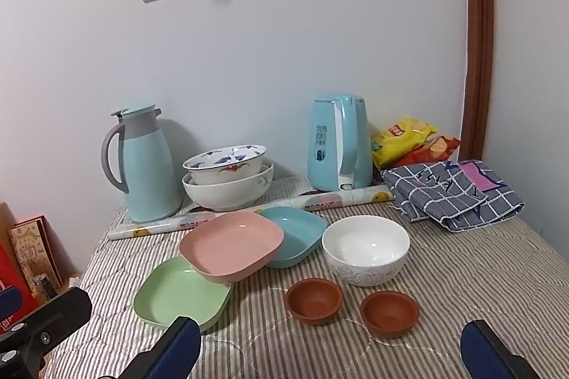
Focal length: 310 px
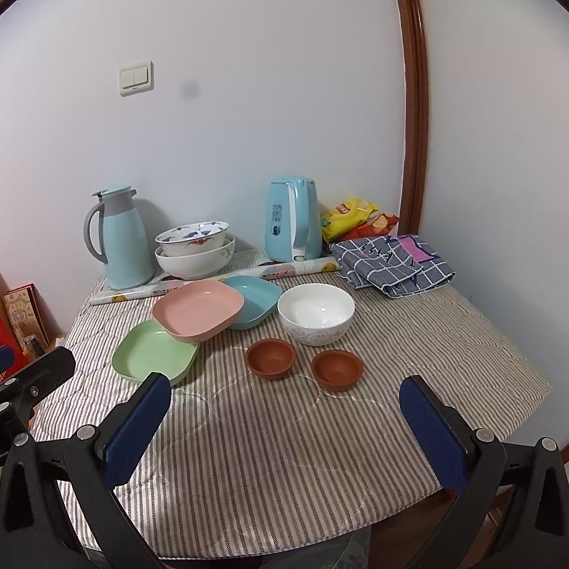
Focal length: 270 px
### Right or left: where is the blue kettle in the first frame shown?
left

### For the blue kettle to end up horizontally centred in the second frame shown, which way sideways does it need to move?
right

